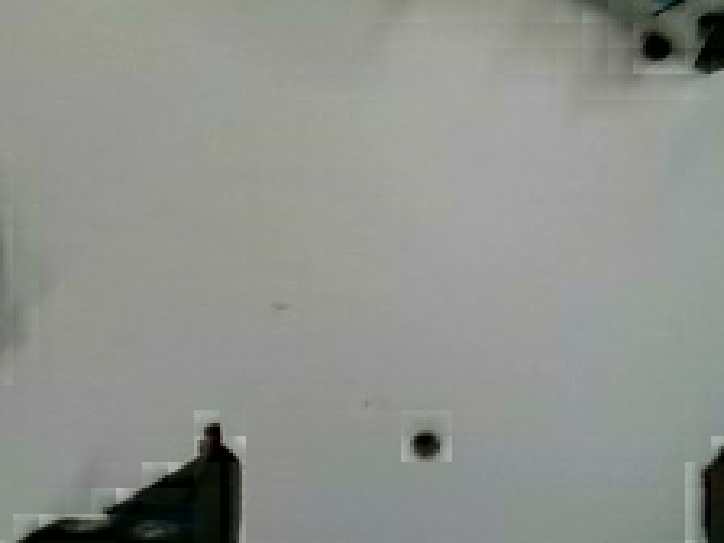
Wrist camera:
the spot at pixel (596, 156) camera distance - 61.7cm
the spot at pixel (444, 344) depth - 59.1cm
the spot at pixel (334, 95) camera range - 60.7cm
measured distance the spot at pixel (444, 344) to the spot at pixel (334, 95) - 16.4cm
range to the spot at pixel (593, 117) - 61.9cm
